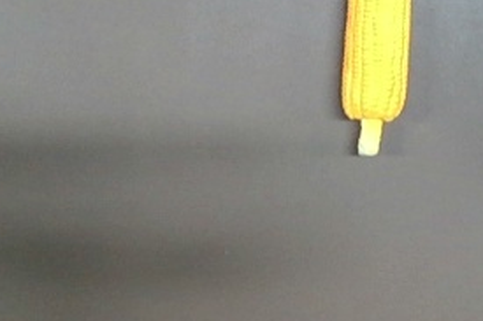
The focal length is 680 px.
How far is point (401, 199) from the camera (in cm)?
56.5
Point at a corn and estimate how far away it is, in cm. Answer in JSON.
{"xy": [376, 35], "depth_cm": 51.0}
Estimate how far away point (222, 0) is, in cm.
54.1
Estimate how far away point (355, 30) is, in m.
0.516
